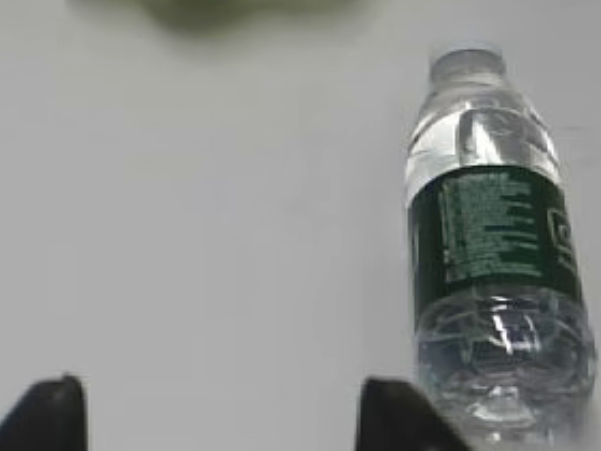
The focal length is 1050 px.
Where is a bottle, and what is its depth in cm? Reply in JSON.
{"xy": [501, 323], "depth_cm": 35.0}
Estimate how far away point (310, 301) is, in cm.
42.1
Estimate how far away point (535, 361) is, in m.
0.347
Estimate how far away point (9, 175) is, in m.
0.475
